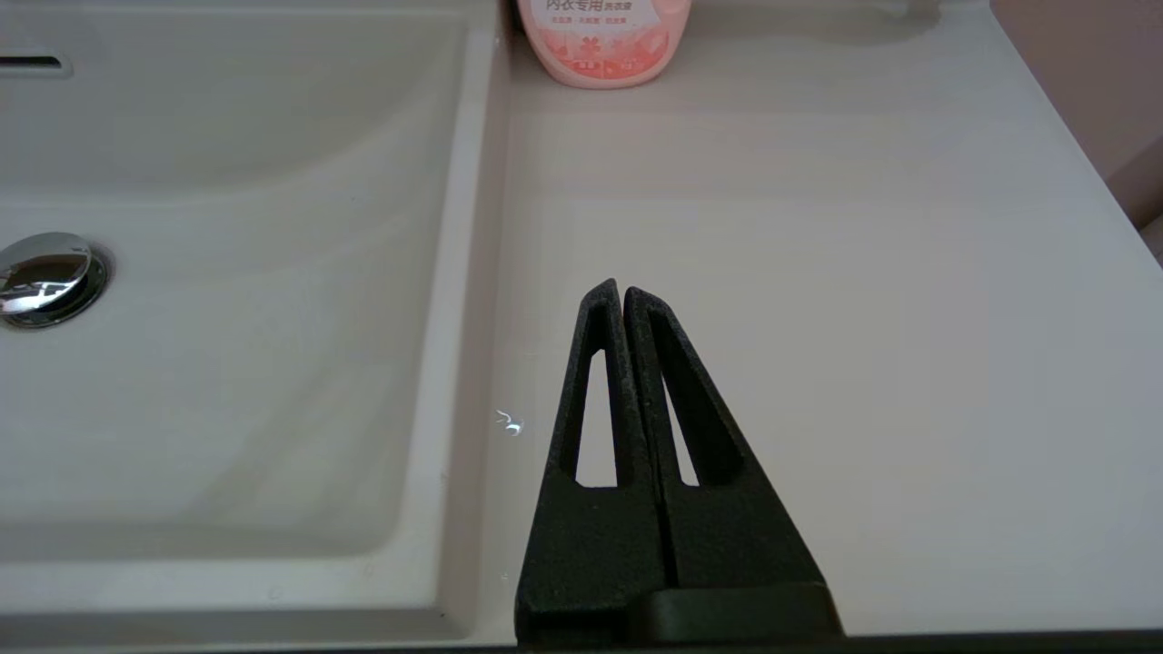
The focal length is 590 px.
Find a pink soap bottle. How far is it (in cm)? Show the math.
Location: (604, 42)
Endpoints: (530, 44), (678, 44)
Span in the image = 678 - 530 = 148 px
Actual span: about 9.5 cm
Distance from the camera = focal length * actual span / span in the image = 590 * 9.5 / 148 = 37.9 cm
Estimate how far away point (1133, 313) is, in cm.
30.7
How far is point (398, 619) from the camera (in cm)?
18.6
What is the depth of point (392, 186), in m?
0.370
